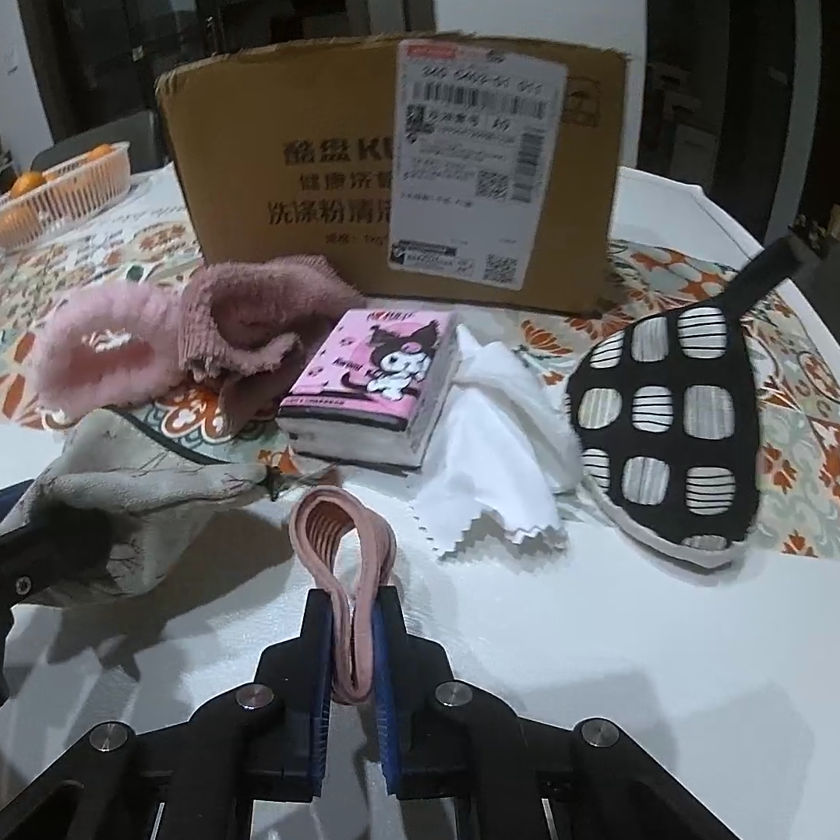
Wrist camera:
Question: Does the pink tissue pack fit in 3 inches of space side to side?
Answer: Yes.

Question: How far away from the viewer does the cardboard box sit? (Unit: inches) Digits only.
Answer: 7.4

